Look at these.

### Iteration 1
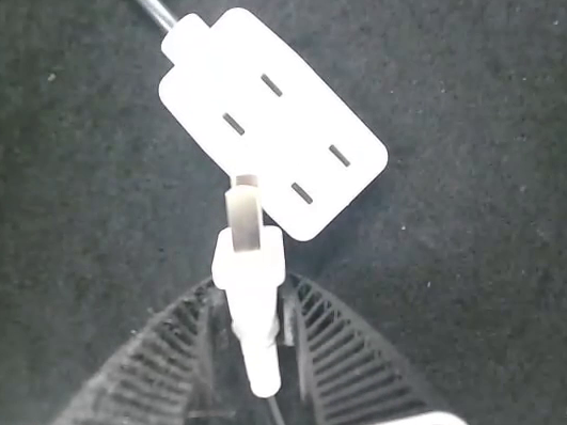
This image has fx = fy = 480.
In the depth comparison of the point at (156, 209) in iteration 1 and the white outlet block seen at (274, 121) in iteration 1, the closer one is the white outlet block seen at (274, 121) in iteration 1.

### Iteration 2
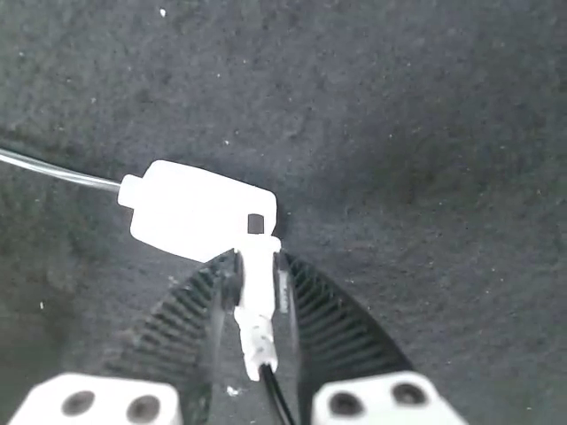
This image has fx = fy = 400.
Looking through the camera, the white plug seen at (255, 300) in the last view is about 12.3 cm away.
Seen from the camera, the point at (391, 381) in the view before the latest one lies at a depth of 8.9 cm.
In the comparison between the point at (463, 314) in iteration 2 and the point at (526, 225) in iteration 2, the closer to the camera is the point at (526, 225) in iteration 2.
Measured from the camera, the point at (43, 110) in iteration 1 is 12.4 cm away.
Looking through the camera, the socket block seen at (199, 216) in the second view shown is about 14.6 cm away.
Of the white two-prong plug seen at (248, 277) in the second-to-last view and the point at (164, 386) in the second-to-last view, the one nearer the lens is the point at (164, 386) in the second-to-last view.
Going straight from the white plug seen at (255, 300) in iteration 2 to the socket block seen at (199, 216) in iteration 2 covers 4.1 cm.
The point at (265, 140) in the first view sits 10.5 cm from the camera.
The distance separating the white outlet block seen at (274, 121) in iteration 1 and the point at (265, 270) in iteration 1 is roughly 3.3 cm.
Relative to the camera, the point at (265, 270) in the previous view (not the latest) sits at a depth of 10.9 cm.
